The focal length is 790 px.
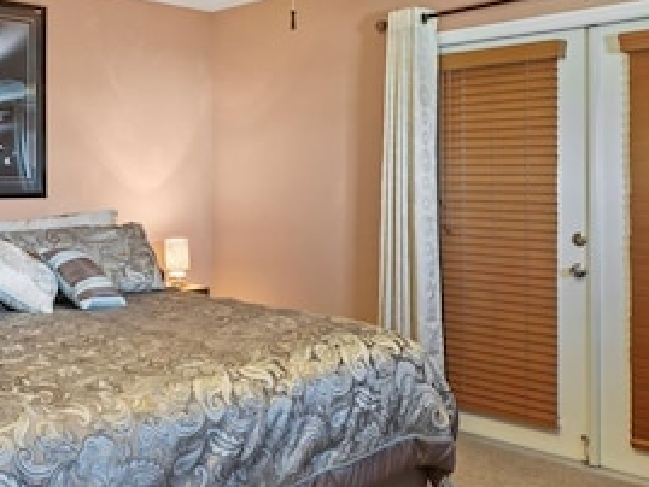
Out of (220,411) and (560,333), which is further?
(560,333)

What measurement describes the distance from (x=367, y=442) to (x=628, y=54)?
6.92ft

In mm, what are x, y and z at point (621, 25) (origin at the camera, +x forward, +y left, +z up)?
(3585, -1273, 962)

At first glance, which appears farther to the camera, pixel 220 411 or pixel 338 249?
pixel 338 249

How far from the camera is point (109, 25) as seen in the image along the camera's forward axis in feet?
14.9

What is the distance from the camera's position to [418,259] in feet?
13.4

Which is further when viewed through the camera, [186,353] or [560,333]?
[560,333]

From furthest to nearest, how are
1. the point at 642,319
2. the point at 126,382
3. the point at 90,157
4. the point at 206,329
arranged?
1. the point at 90,157
2. the point at 642,319
3. the point at 206,329
4. the point at 126,382

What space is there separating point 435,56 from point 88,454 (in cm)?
285

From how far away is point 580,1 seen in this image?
366 centimetres

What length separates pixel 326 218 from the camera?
4.69m

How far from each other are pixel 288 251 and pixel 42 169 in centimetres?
156

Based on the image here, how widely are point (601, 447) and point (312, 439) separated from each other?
1936 millimetres

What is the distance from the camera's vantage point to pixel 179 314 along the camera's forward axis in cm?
315

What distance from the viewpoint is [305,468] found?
7.77ft

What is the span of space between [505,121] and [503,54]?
0.33 meters

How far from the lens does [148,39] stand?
477cm

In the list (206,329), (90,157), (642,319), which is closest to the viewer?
(206,329)

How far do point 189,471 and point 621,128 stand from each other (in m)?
2.52

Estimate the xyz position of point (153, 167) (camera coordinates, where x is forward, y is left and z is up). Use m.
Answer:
(4.86, 1.09, 0.48)

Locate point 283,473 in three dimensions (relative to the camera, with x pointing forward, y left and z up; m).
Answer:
(2.30, 0.13, -0.64)

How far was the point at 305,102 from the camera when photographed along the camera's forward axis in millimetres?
4726

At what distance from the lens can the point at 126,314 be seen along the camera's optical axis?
3.15 meters
